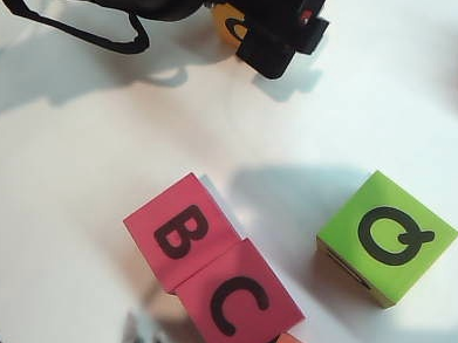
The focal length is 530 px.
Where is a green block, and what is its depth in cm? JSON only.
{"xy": [382, 235], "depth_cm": 27.9}
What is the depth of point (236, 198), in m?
0.355
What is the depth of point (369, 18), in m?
0.374
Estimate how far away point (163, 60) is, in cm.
40.0
